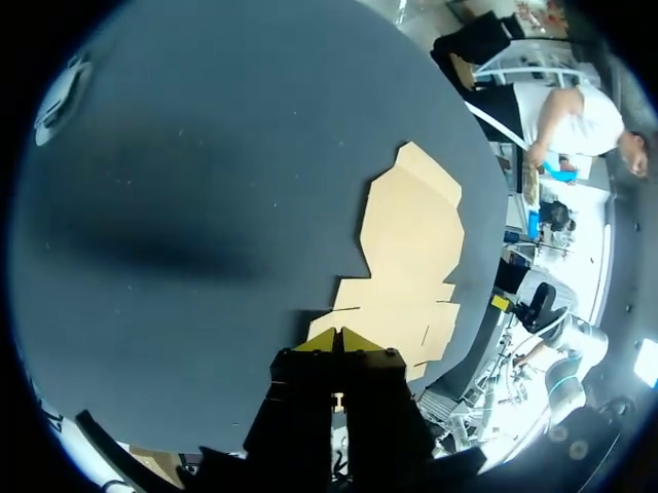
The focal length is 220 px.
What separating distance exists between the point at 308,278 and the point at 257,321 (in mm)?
65

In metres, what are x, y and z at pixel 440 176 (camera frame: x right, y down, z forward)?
(0.165, -0.125, 0.306)

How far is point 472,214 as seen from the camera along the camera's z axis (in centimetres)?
40.5

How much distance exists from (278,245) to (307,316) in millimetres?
81

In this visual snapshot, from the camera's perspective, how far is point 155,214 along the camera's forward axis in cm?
11.8

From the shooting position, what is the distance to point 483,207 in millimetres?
451

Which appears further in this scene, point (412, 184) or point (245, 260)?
point (412, 184)

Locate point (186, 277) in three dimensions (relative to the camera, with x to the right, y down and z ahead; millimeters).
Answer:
(-120, 19, 141)

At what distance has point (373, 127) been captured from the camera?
216 millimetres

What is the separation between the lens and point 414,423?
4.8 cm

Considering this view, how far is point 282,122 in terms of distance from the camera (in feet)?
0.526

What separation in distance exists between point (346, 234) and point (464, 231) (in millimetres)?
302

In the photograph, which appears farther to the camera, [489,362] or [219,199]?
[489,362]

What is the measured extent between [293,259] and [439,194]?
25.5 centimetres

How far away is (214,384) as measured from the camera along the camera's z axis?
164mm

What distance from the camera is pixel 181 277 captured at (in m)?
0.139

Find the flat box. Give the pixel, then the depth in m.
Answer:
[409,262], 0.294 m

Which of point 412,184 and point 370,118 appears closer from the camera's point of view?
point 370,118
